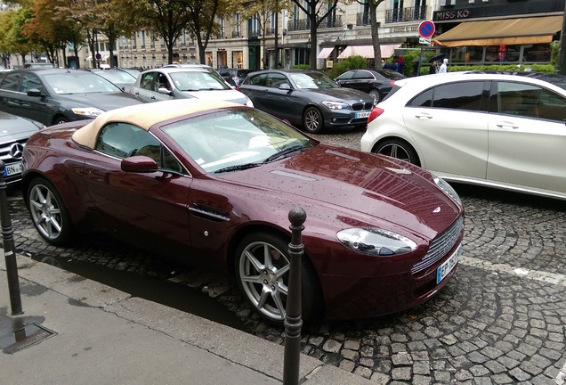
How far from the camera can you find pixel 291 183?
3.43 metres

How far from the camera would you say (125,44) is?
68.8 m

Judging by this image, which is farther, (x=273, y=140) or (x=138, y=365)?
(x=273, y=140)

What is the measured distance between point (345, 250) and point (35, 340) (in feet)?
6.73

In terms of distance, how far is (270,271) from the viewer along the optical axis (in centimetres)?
321

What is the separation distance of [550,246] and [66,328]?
4.26 meters

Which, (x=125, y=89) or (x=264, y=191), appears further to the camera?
(x=125, y=89)

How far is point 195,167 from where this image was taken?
3.64 meters

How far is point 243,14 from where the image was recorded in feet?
101

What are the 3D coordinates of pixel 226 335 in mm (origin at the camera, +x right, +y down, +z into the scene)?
(-361, 914, 3039)

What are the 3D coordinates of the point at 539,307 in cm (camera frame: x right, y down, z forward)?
(186, 83, 344)

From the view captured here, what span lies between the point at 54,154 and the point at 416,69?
80.6 feet

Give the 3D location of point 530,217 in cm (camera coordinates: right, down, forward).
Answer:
(282, 28, 541)

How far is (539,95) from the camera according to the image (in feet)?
18.1

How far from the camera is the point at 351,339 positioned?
314 centimetres

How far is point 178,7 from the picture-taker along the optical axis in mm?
29109

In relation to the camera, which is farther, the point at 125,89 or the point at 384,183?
the point at 125,89

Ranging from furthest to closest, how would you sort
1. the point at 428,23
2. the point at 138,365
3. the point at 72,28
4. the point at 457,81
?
the point at 72,28 > the point at 428,23 > the point at 457,81 > the point at 138,365

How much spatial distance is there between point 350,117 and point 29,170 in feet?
25.0

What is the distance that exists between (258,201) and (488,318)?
5.83 feet

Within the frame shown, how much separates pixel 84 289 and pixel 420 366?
8.47 ft

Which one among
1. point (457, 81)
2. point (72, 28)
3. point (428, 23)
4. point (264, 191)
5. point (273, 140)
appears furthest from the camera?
point (72, 28)

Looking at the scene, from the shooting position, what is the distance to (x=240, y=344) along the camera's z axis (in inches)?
116
